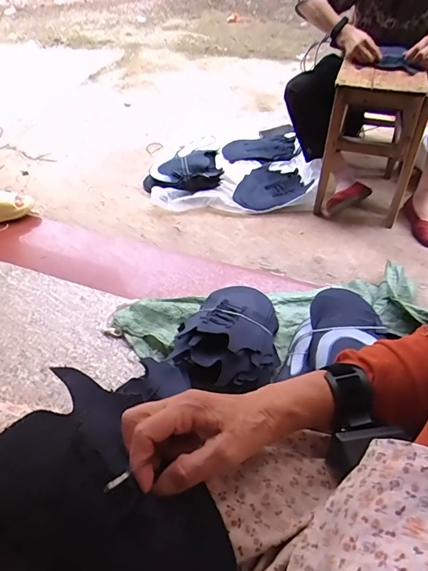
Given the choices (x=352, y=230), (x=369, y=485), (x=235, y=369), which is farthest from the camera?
(x=352, y=230)

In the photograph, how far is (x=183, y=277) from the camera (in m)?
1.164

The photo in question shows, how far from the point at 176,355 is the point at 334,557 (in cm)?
68.4

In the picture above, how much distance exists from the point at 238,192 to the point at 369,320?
2.522 feet

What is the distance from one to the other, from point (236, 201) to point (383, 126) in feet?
2.864

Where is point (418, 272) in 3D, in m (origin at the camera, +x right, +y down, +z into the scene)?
(0.615, -0.040, 1.204)

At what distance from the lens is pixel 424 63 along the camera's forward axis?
122.5 cm

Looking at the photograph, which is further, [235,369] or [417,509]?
[235,369]

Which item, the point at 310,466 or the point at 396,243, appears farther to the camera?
the point at 396,243

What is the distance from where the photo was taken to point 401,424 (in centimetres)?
35.9

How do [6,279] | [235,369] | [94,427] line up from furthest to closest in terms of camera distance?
[6,279], [235,369], [94,427]

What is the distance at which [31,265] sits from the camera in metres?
1.284

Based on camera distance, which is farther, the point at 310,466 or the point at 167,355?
the point at 167,355

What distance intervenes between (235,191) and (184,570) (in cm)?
131.0

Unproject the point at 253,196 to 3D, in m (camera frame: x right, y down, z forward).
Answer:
(0.144, -0.326, 1.464)

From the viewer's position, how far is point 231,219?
1.417 meters

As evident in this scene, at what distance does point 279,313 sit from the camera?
3.450 ft

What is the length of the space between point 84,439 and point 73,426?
1.4cm

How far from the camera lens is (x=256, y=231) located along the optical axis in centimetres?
134.3

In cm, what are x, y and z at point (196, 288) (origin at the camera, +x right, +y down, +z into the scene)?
(-4.8, 0.8, 112.4)

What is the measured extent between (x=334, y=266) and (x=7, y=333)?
950mm

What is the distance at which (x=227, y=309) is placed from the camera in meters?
0.949

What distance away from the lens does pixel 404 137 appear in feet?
3.940
